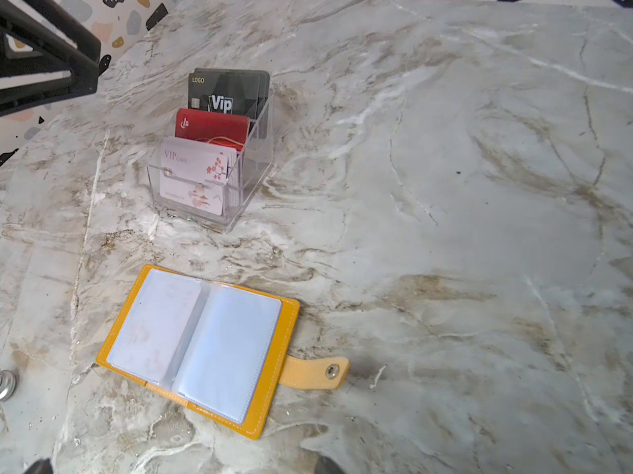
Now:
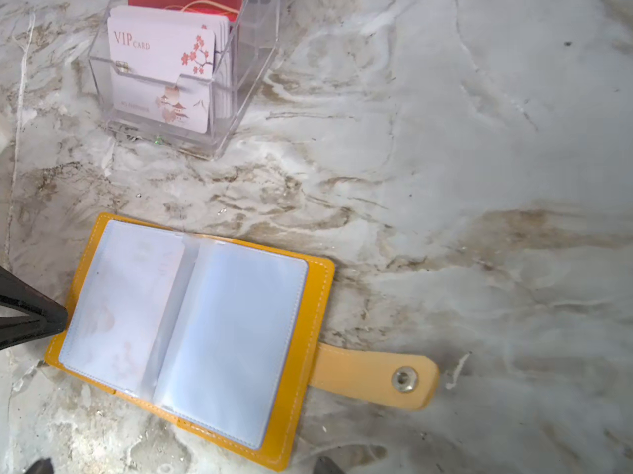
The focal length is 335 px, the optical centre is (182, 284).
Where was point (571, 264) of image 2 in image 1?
[453, 310]
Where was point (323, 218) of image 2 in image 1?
[296, 274]
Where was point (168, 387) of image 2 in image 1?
[183, 381]
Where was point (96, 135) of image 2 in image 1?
[146, 212]
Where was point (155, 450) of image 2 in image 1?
[170, 426]
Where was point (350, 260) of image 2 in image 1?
[311, 302]
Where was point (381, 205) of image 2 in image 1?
[334, 268]
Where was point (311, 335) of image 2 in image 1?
[281, 349]
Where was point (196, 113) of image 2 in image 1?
[214, 202]
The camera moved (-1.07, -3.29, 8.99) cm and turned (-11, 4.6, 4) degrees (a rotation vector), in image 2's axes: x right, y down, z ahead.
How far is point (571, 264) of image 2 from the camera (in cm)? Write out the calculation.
Match in image 1: (453, 310)
Lens distortion: small
Corrected for the turn = (453, 310) rotated by (11, -4.6, -4) degrees = (412, 229)
Shift in x = 412 - 571 = -159 px
Pixels from centre = 412 - 182 = 230 px
Depth = (focal length * move right - pixels from centre * move ahead) / shift = (335 * (-1.07) - 230 * 8.99) / (-159) = (-358.45 - 2067.7) / (-159) = -2426.15 / (-159) = 15.3 cm
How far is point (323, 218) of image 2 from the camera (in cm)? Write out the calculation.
Match in image 1: (296, 274)
Lens distortion: small
Corrected for the turn = (296, 274) rotated by (11, -4.6, -4) degrees = (266, 202)
Shift in x = 266 - 323 = -57 px
Pixels from centre = 266 - 182 = 84 px
Depth = (focal length * move right - pixels from centre * move ahead) / shift = (335 * (-1.07) - 84 * 8.99) / (-57) = (-358.45 - 755.16) / (-57) = -1113.61 / (-57) = 19.5 cm
